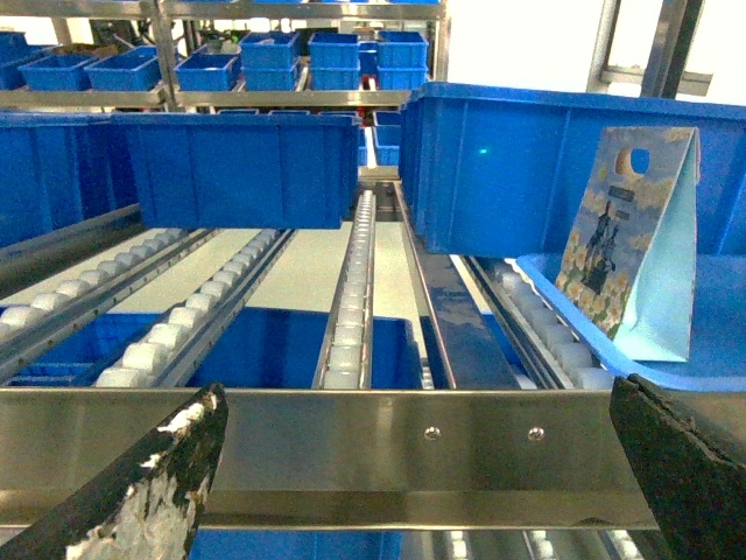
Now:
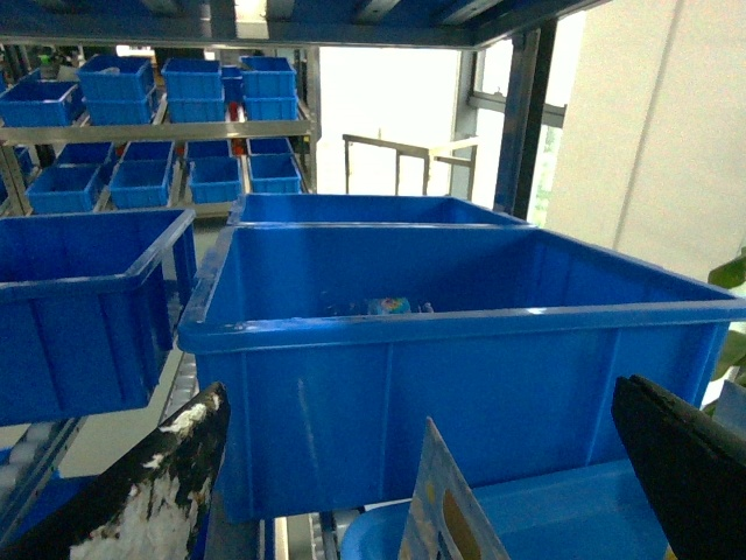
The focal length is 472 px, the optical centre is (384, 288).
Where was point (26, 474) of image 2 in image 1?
[266, 250]
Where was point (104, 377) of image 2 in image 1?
[315, 199]
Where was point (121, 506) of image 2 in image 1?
on the gripper
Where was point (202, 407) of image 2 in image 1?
on the gripper
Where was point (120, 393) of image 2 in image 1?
[325, 213]
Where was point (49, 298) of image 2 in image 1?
[291, 128]
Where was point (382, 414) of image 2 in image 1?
[553, 174]
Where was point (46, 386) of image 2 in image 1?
[276, 200]
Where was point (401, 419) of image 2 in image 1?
[566, 182]
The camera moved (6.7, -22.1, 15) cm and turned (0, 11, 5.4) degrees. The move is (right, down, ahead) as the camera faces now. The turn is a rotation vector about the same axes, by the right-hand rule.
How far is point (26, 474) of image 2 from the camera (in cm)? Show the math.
Same point in image 1: (266, 250)
Lens distortion: small
Corrected for the turn = (266, 250) rotated by (0, -11, -5.4) degrees = (160, 264)
Shift in y = 264 - 474 = -210 px
Pixels from centre = 264 - 288 = -24 px
Depth = (focal length * move down - pixels from centre * move ahead) / shift = (472 * (-22.1) - (-24) * 15) / (-210) = (-10431.2 - (-360)) / (-210) = -10071.2 / (-210) = 48.0 cm
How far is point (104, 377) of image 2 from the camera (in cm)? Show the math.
Same point in image 1: (315, 199)
Lens distortion: small
Corrected for the turn = (315, 199) rotated by (0, -11, -5.4) degrees = (210, 206)
Shift in y = 206 - 377 = -171 px
Pixels from centre = 206 - 288 = -82 px
Depth = (focal length * move down - pixels from centre * move ahead) / shift = (472 * (-22.1) - (-82) * 15) / (-171) = (-10431.2 - (-1230)) / (-171) = -9201.2 / (-171) = 53.8 cm
